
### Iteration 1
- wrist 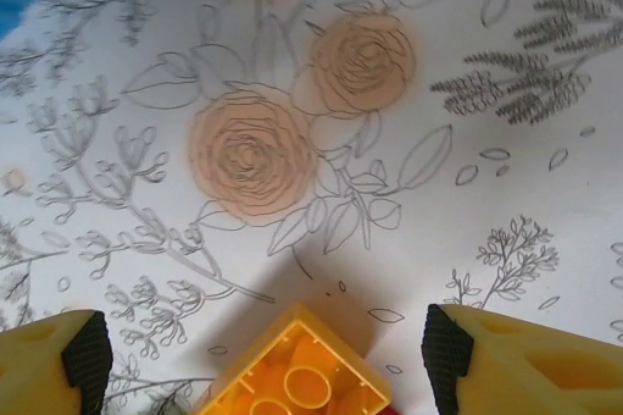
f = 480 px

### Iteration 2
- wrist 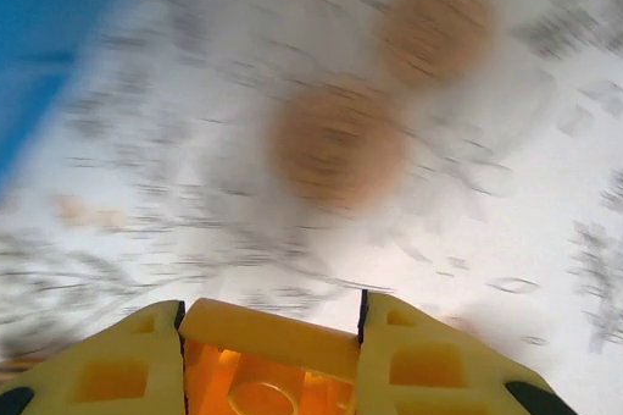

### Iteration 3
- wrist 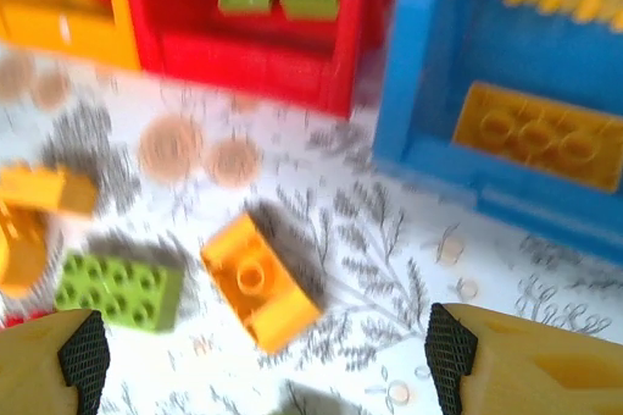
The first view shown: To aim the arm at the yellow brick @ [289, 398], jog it 0.7 cm to the right and 4.7 cm down.
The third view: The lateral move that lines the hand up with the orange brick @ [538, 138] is 11.8 cm to the right.
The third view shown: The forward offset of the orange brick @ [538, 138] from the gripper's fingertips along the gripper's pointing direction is 11.4 cm.
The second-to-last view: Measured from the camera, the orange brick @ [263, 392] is 7.9 cm away.
